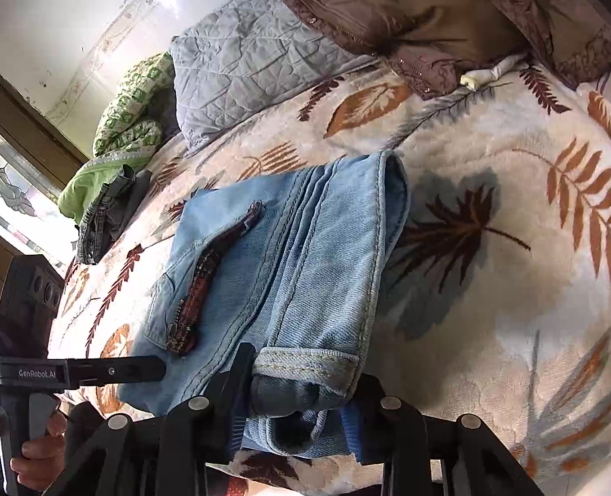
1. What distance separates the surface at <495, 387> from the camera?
11.6 centimetres
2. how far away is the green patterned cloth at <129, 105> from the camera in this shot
60.3 centimetres
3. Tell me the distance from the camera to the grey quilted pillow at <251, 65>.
43.2 centimetres
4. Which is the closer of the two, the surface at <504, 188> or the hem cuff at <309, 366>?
the hem cuff at <309, 366>
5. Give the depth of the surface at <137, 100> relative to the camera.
60.6 centimetres
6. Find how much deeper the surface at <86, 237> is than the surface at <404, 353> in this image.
32.9 centimetres
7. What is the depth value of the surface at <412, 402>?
13.4 centimetres
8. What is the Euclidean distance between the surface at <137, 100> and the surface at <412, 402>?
88.4 centimetres
